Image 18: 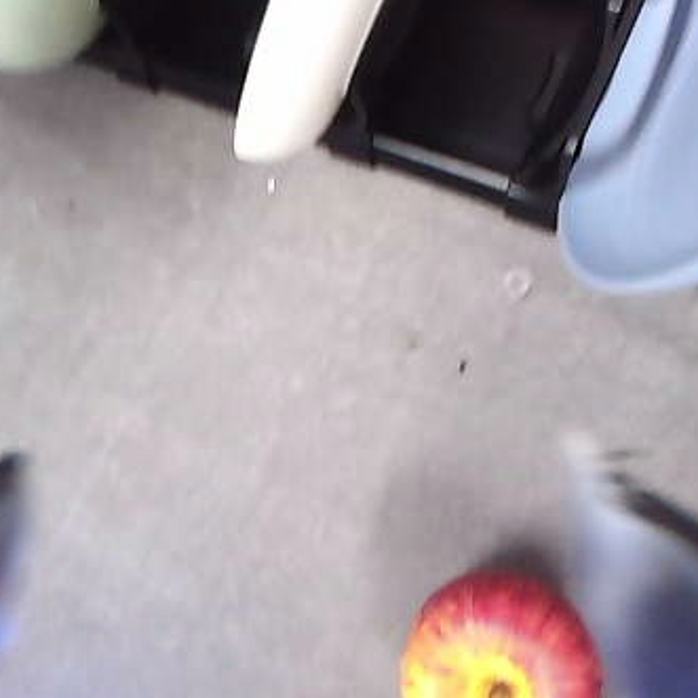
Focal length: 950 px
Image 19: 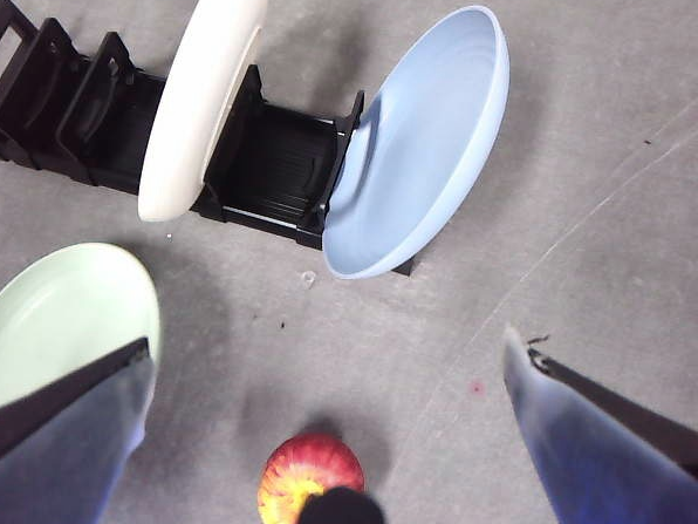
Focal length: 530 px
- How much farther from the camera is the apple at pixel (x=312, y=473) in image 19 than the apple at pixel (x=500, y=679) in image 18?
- 27.1 centimetres
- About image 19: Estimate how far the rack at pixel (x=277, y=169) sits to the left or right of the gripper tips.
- left 4.8 centimetres
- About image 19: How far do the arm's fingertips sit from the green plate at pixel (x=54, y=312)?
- approximately 38.2 centimetres
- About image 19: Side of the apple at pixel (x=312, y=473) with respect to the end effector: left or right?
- left
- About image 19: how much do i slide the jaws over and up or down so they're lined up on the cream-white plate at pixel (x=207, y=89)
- left 7.0 centimetres; up 4.9 centimetres
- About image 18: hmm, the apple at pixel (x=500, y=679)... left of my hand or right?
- right
